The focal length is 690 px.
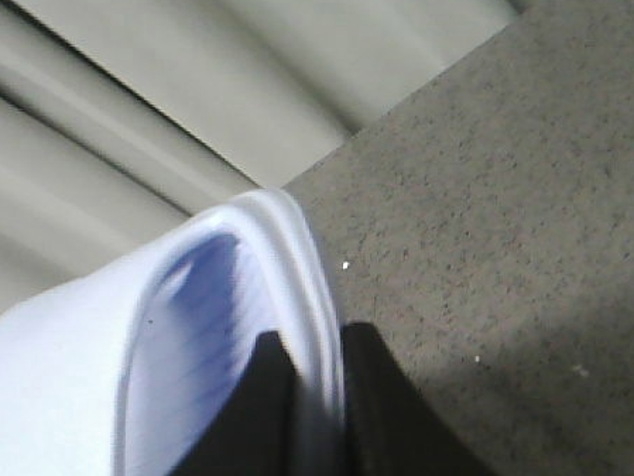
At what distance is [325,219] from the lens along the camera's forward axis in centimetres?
54.4

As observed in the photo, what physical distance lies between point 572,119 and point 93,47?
1.143 feet

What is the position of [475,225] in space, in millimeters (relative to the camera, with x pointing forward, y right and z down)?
(422, 97, -8)

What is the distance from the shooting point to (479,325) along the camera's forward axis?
1.237ft

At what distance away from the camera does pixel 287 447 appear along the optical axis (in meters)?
0.08

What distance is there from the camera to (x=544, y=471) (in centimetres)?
30.6

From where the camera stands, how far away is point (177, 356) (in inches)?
6.22

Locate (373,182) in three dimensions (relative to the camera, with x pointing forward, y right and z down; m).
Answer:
(0.525, 0.043, -0.042)

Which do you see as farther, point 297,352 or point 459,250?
point 459,250

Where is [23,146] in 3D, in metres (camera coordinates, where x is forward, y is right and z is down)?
(0.591, -0.251, -0.079)

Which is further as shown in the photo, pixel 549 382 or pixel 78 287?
pixel 549 382

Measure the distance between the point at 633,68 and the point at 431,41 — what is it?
168 mm

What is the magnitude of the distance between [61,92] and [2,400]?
1.459 feet

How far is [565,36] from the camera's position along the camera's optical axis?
1.509 ft

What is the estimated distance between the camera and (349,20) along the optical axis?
1.719 feet

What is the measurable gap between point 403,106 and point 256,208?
447 mm

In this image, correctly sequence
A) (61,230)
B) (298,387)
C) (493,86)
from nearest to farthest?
(298,387)
(493,86)
(61,230)

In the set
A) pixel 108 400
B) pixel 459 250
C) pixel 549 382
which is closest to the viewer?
pixel 108 400

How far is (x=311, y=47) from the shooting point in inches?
21.45

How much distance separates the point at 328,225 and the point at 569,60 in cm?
21.0

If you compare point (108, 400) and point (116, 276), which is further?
point (116, 276)

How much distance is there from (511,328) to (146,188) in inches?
15.57

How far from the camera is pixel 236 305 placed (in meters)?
0.15
